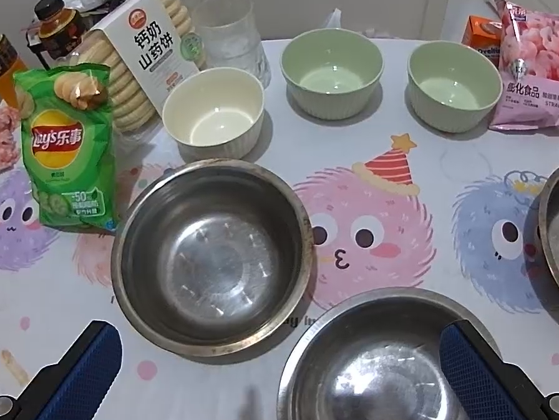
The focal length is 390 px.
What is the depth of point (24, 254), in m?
0.39
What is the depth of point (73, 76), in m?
0.31
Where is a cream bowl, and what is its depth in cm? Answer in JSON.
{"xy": [215, 110], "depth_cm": 45.0}
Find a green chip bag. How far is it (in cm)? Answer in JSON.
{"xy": [66, 110], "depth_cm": 32.1}
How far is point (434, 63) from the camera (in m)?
0.42
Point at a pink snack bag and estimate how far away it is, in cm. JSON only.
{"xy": [541, 62], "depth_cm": 35.2}
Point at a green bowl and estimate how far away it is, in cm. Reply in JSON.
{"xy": [454, 85], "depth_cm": 43.8}
